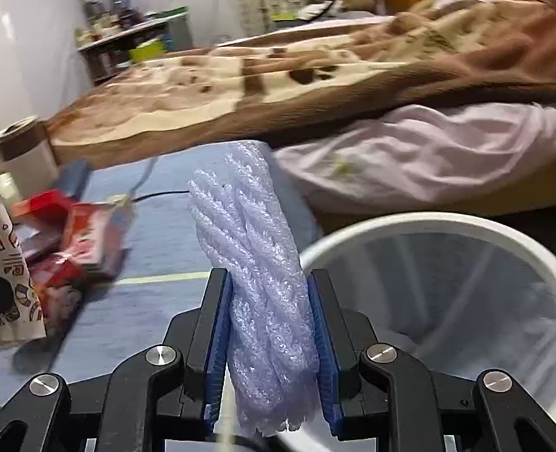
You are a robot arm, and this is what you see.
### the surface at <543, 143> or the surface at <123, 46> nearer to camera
the surface at <543, 143>

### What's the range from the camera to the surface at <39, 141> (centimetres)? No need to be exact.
50 cm

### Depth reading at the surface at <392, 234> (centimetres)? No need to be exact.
33 cm

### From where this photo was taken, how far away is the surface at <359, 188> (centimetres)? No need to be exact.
61 cm

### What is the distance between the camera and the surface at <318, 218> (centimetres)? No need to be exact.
66 cm

